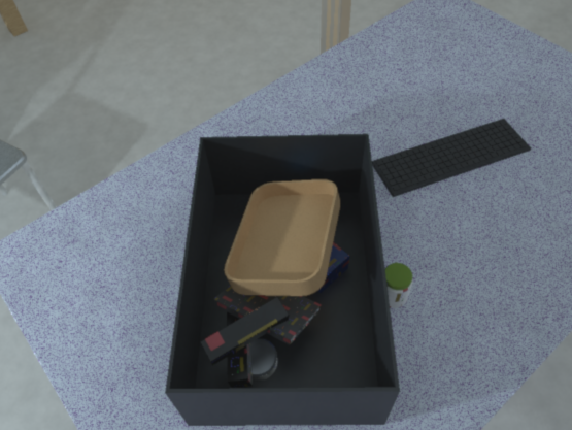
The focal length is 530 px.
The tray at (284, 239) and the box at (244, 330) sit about 23.0 cm from each other.
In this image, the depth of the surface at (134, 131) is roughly 267.8 cm.
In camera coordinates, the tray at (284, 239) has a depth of 117.7 cm.
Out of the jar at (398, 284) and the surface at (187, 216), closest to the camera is the jar at (398, 284).
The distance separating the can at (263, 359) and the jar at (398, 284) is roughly 33.1 cm.
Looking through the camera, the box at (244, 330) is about 104.7 cm away.
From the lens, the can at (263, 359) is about 112.5 cm away.
